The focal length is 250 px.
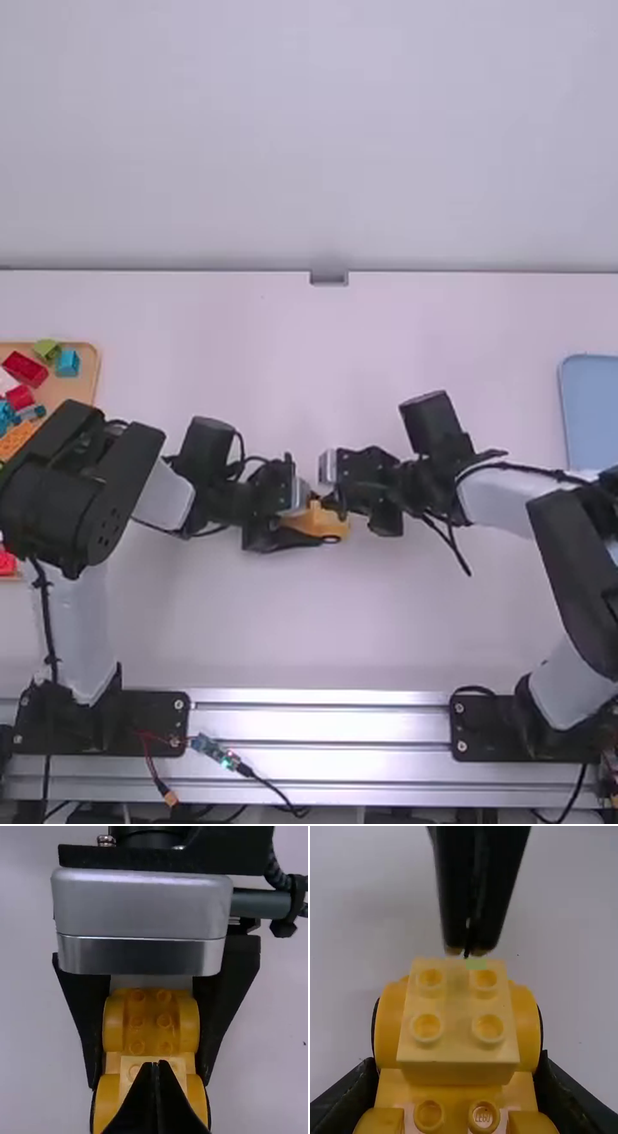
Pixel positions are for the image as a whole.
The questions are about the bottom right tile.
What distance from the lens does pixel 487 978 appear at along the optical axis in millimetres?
81

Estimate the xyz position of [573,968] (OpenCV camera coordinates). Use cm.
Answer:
(6.1, -0.6, 14.4)

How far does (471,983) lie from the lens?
7.7 centimetres

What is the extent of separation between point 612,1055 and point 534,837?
0.701 ft

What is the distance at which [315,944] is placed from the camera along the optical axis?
0.467 ft

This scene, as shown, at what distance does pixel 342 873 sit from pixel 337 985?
109mm

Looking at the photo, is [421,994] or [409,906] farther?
[409,906]

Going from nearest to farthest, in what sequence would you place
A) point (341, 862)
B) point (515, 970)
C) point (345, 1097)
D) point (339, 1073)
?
1. point (345, 1097)
2. point (339, 1073)
3. point (515, 970)
4. point (341, 862)

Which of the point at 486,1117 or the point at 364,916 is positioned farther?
the point at 364,916

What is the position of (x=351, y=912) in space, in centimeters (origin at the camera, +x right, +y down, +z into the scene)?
(-7.4, -4.5, 16.2)

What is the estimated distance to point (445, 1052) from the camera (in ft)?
0.211

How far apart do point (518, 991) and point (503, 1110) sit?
1.51 inches

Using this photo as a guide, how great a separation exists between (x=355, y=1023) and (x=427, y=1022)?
62 millimetres

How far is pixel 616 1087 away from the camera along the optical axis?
0.106m

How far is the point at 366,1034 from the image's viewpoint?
0.111 metres

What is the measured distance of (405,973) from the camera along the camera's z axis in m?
0.134

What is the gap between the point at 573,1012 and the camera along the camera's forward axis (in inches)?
4.98

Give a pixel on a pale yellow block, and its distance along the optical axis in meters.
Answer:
(458, 1045), 0.066 meters
